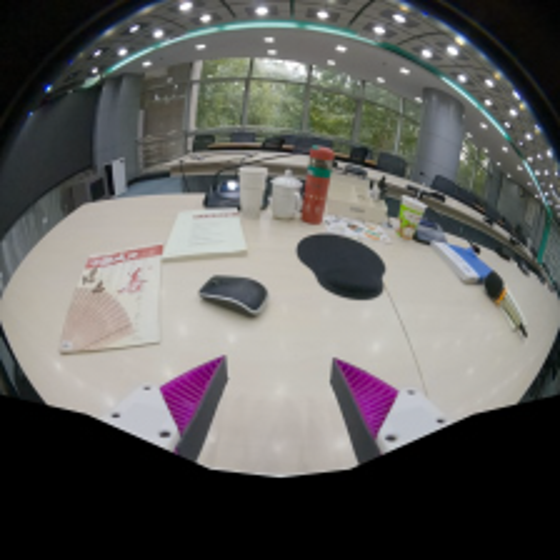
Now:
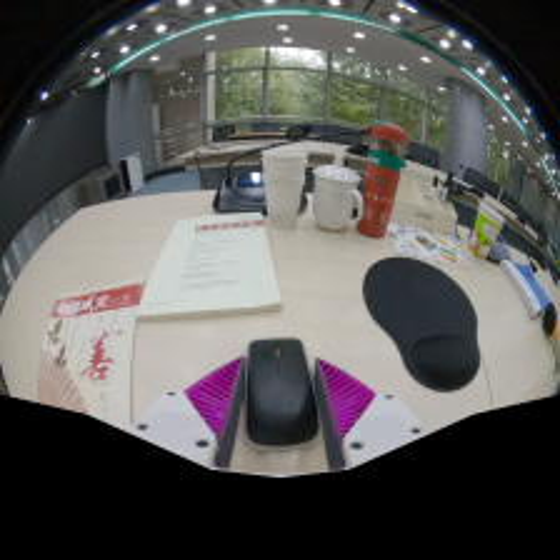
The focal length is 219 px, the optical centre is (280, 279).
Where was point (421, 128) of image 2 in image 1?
[395, 138]
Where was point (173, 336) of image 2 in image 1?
[186, 266]
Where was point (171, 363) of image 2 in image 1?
[185, 278]
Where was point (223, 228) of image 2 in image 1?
[212, 217]
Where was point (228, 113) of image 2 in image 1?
[208, 121]
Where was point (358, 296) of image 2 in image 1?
[293, 251]
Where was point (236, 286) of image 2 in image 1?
[222, 243]
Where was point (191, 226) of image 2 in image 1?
[189, 215]
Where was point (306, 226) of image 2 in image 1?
[266, 217]
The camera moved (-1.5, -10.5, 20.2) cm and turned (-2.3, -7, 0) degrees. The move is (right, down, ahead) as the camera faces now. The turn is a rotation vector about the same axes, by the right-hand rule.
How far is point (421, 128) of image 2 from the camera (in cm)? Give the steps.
In image 1: (395, 138)
Lens distortion: too large to triangulate
Estimated depth ≈ 355.2 cm
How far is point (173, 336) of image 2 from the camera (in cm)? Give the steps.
In image 1: (186, 266)
Lens distortion: too large to triangulate
Estimated depth ≈ 21.9 cm
